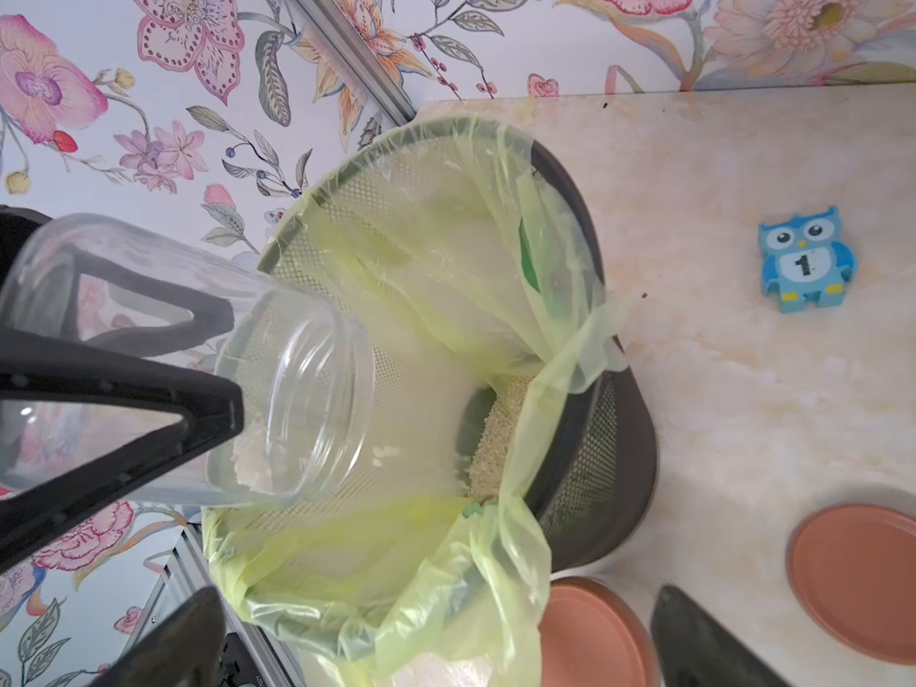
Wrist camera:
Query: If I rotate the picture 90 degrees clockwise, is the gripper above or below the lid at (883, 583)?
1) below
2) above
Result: 2
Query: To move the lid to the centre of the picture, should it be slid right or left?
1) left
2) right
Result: 1
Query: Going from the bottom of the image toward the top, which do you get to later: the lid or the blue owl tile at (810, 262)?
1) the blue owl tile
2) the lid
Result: 1
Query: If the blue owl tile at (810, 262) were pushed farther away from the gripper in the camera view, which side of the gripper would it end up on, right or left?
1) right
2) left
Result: 1
